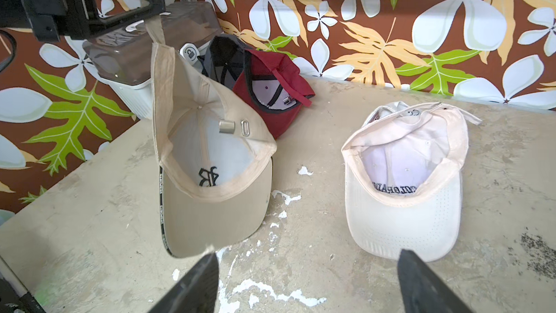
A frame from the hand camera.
### Should the hand be moved left or right to match up with the white cap at <405, 153>?
right

### What is the remaining forward travel for the fingers to reach the white cap at <405, 153>?
33.5 centimetres

